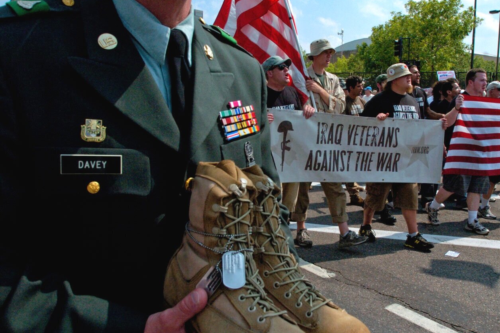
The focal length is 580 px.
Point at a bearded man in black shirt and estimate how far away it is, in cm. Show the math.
Position in the image: (285, 102)
Endpoints: (278, 55), (301, 245)
Span in pixels = sqrt((301 - 278)^2 + (245 - 55)^2) = 191 px
Real span: about 163.8 cm
Depth = focal length * real span / span in pixels = 580 * 163.8 / 191 = 497.4 cm
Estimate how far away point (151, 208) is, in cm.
175.7
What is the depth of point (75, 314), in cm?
165.6
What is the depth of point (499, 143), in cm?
576.4
